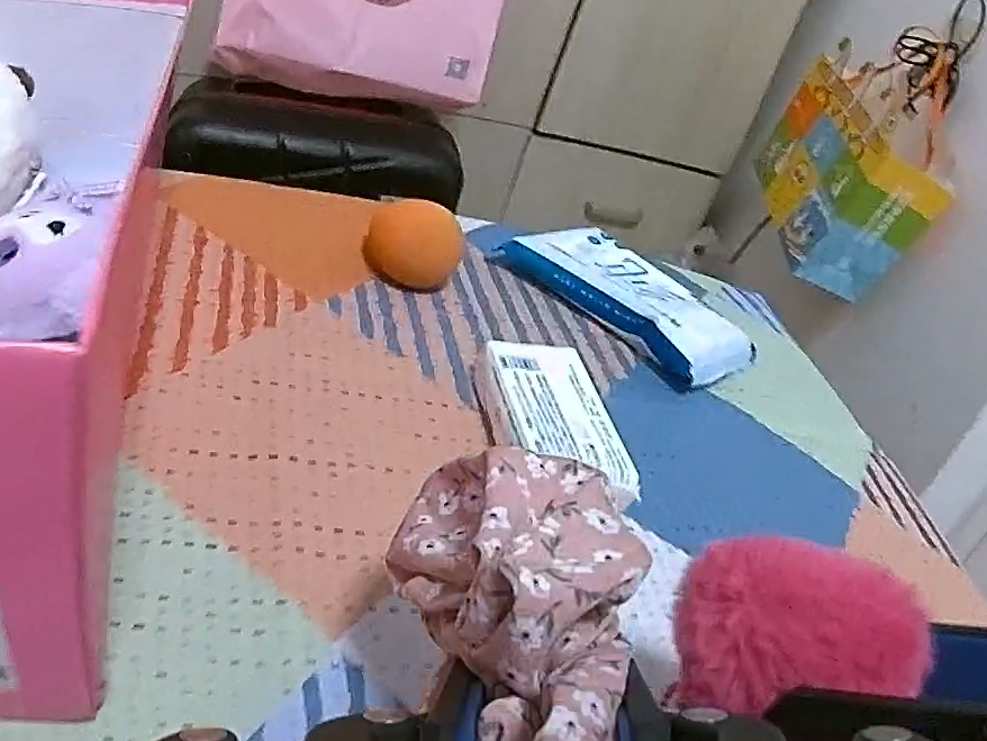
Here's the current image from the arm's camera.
Q: Would getting the purple plush near <11, 273> to the pink floral fabric scrunchie near <517, 566> involve moving it closer to the camera or farther from the camera?
A: closer
Q: compared to the black case near <315, 144>, is the orange ball near <413, 242> closer to or farther from the camera?
A: closer
Q: Is the white packet near <557, 403> farther from the camera or closer to it than the black case near <315, 144>?
A: closer
Q: To get to the purple plush near <11, 273>, does the black case near <315, 144> need to travel up or down in the frame?
A: down
Q: Given the white packet near <557, 403>, is the purple plush near <11, 273> left or right of it in the image?
A: left
